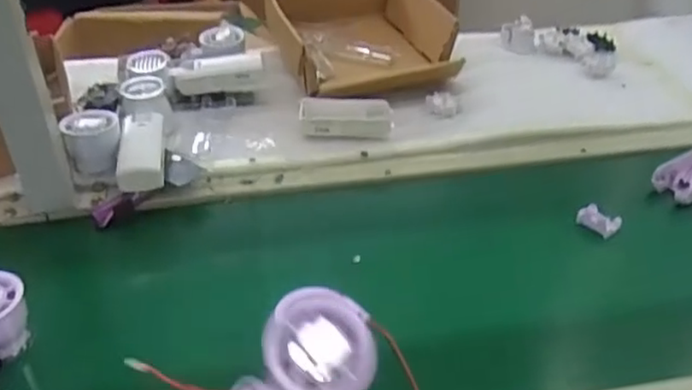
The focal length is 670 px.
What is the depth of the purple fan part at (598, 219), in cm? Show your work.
Endpoints: (578, 210), (618, 230)
Physical size ≈ 4.6 cm
Size in pixels = sqrt((618 - 578)^2 + (230 - 210)^2) = 45 px
Distance = focal length * physical size / size in pixels = 670 * 4.6 / 45 = 68.5 cm
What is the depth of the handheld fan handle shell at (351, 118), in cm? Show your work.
Endpoints: (298, 117), (392, 119)
Physical size ≈ 11.1 cm
Size in pixels = sqrt((392 - 298)^2 + (119 - 117)^2) = 94 px
Distance = focal length * physical size / size in pixels = 670 * 11.1 / 94 = 79.1 cm
